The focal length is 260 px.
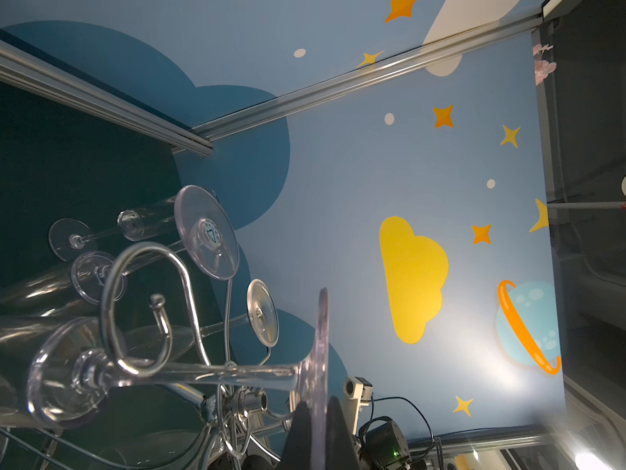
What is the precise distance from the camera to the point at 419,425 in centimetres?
78.0

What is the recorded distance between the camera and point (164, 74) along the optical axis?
49.5cm

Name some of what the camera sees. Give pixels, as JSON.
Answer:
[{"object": "wine glass", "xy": [188, 372]}]

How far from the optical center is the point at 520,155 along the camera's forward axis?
66.9 centimetres

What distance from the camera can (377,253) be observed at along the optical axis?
73.8 cm

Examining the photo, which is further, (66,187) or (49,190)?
(66,187)

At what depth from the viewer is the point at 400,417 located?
785 mm

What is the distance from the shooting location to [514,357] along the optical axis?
72.6 cm

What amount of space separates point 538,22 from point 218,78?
2.307ft

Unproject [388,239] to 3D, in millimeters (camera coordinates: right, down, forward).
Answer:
(210, 17, 730)

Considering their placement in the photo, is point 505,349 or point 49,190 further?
point 505,349

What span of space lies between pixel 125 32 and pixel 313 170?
0.442 m

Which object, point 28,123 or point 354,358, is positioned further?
point 354,358

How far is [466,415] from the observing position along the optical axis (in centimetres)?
76.2

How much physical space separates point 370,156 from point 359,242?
0.216 m

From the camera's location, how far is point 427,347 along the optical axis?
0.752m

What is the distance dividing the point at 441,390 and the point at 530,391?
0.252 meters

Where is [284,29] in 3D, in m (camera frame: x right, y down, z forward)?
(-0.046, -0.310, 0.463)
